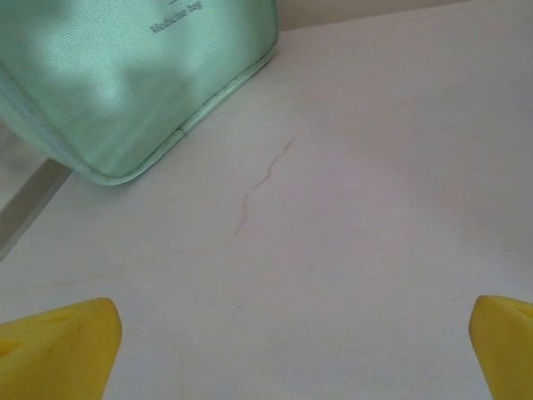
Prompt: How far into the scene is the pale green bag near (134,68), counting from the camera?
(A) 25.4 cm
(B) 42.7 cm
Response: (A) 25.4 cm

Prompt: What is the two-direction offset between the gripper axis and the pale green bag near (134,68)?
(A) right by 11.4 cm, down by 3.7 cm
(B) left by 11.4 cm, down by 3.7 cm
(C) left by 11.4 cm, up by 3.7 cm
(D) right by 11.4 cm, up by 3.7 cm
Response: (C) left by 11.4 cm, up by 3.7 cm

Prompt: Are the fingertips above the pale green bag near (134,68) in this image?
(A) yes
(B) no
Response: (B) no

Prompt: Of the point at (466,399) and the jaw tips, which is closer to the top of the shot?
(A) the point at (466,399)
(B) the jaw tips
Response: (B) the jaw tips

